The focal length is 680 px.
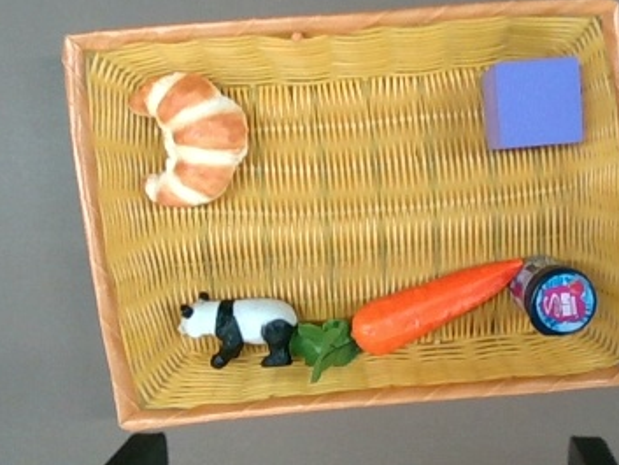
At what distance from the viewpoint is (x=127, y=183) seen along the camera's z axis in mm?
535

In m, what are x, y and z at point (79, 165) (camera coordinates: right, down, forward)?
(-0.157, -0.047, 0.497)

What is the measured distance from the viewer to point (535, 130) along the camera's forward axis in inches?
18.21

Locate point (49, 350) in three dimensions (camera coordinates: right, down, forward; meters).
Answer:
(-0.204, 0.094, 0.580)

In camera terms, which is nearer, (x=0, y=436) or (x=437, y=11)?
(x=437, y=11)

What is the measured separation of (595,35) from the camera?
0.468 m

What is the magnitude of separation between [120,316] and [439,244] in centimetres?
24.5

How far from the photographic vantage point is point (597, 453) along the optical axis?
0.131 meters

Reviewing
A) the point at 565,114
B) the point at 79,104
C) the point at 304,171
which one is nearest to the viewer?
the point at 565,114

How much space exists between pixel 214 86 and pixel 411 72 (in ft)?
0.491

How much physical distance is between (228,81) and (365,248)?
0.550ft

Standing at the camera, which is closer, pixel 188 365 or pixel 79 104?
pixel 79 104

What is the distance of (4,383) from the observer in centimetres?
58.6

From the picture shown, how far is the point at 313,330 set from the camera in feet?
1.743

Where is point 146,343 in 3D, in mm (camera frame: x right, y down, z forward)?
(-120, 83, 535)

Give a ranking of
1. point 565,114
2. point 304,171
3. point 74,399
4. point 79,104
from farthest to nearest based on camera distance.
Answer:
point 74,399
point 304,171
point 79,104
point 565,114

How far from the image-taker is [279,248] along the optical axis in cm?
55.0

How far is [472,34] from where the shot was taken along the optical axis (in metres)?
0.481

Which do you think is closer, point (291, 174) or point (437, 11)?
point (437, 11)

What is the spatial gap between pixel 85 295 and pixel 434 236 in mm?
282

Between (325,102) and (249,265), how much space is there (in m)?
0.142

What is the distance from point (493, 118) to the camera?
0.479m

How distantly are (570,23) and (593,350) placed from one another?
0.809 feet
